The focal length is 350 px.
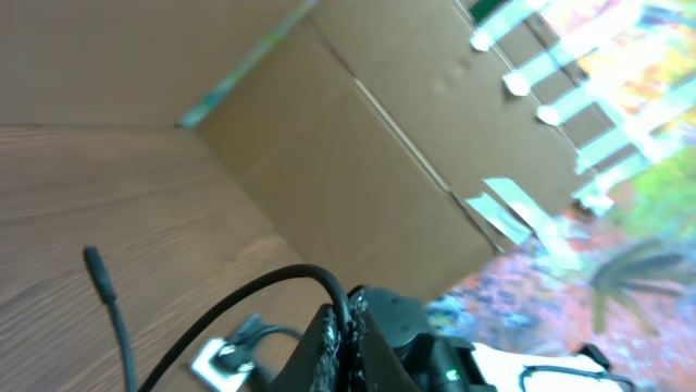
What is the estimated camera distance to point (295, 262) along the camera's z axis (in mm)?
974

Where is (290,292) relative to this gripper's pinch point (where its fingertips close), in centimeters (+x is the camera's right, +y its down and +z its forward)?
(-14.0, 19.8, 76.1)

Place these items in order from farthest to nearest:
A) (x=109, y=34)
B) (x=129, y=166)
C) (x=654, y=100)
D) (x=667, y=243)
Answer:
(x=667, y=243)
(x=654, y=100)
(x=129, y=166)
(x=109, y=34)

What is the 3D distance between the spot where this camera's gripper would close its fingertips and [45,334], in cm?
47.6

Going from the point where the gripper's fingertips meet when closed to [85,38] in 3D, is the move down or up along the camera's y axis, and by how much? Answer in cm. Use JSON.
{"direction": "up", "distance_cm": 26.7}

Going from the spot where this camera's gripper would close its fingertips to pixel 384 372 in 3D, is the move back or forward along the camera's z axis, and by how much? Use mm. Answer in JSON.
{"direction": "back", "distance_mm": 36}

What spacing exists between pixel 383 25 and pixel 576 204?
0.660 meters

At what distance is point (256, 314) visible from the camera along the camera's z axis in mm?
706

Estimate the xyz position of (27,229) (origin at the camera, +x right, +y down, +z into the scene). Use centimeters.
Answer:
(-42.2, 4.3, 45.9)

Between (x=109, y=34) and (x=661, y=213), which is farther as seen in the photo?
(x=661, y=213)

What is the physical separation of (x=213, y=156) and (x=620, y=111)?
105.0 centimetres

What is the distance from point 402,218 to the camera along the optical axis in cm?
95.6

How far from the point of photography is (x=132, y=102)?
725 millimetres

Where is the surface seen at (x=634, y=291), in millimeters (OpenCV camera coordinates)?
(738, 244, 904)

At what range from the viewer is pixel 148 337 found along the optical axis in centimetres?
49.4

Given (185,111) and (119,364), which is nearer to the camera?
(119,364)

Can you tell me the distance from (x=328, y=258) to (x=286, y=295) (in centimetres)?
20.7

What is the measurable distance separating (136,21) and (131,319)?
45.8cm

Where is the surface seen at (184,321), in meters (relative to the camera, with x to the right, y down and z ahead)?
(-0.262, 0.199, 0.559)

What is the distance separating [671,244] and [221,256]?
1.077 m

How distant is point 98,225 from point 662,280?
1.248 m

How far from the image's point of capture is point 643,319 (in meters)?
0.915

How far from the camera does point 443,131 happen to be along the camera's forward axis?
2.946 ft

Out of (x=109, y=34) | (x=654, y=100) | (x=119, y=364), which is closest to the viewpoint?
(x=119, y=364)

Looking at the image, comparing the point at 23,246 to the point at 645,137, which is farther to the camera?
the point at 645,137

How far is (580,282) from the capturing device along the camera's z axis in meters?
0.923

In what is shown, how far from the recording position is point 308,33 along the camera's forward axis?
0.905 metres
